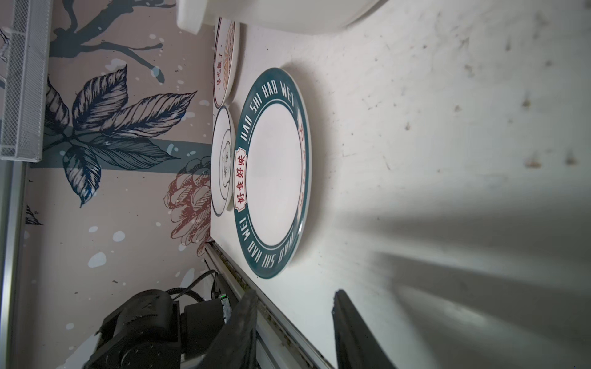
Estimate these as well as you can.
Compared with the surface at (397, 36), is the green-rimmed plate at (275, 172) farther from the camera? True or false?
True
